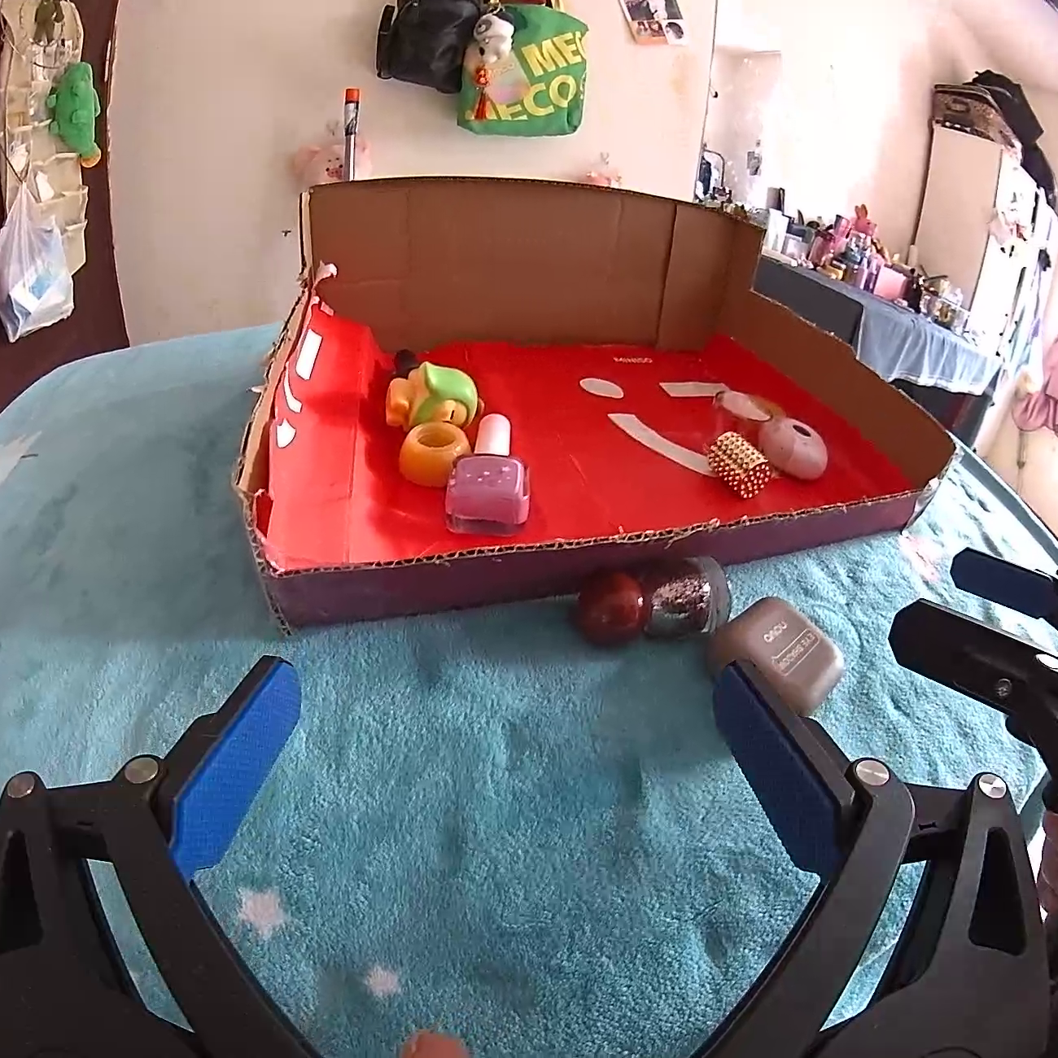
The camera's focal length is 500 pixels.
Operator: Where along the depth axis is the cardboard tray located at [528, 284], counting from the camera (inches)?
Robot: 14.0 inches.
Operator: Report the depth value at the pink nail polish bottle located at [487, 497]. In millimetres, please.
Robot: 208 millimetres.
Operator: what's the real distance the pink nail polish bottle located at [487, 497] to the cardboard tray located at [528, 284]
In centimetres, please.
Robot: 22.7 centimetres.
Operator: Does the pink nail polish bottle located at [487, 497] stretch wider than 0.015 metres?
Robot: Yes.
